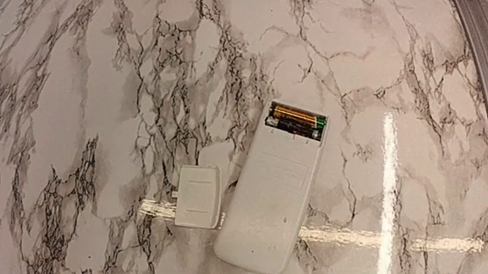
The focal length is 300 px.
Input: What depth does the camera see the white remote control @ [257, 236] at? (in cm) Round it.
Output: It's roughly 20 centimeters from the lens.
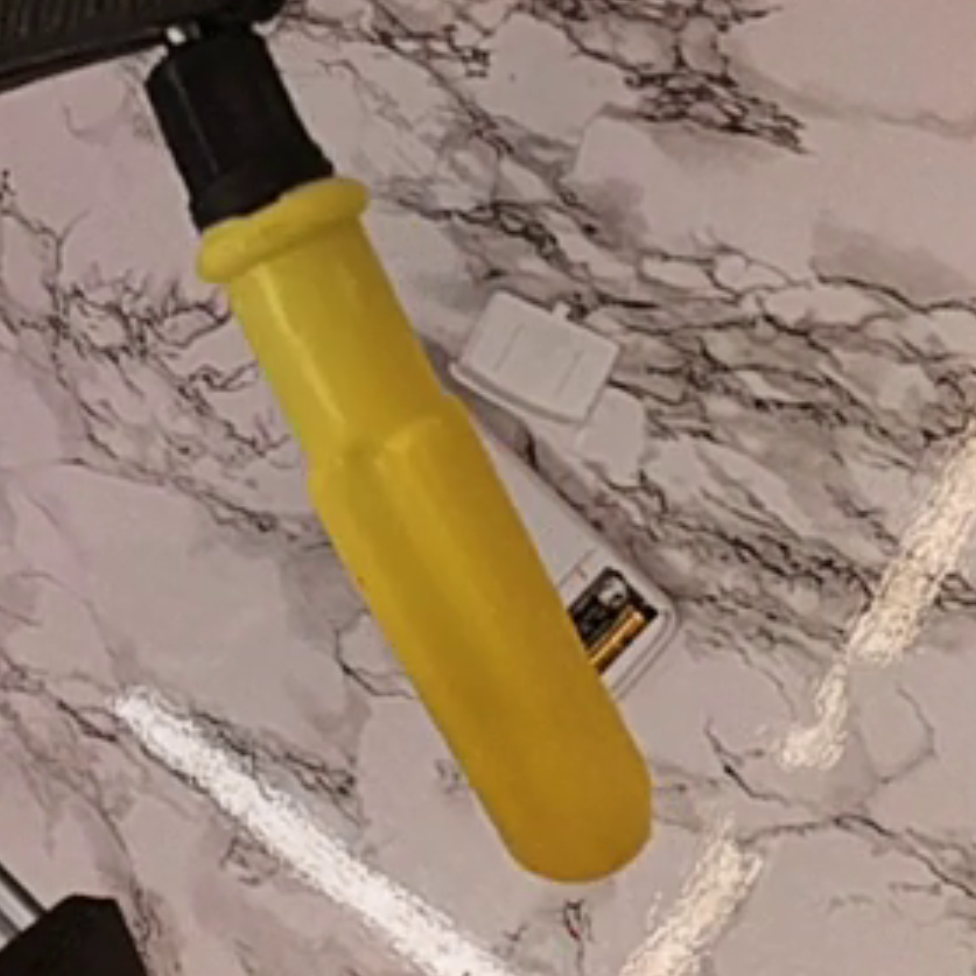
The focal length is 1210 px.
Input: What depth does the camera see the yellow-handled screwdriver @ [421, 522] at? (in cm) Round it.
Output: It's roughly 12 centimeters from the lens.
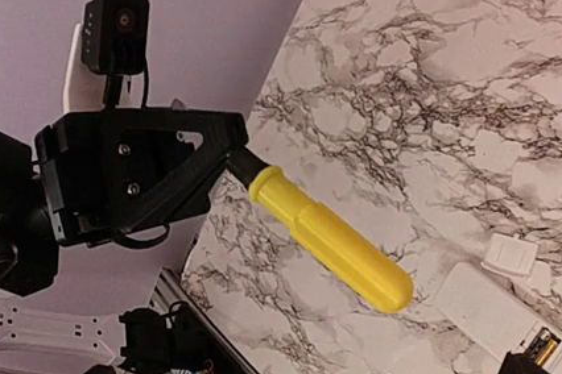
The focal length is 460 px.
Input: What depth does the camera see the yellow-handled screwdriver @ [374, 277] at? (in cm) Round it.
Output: It's roughly 17 centimeters from the lens.
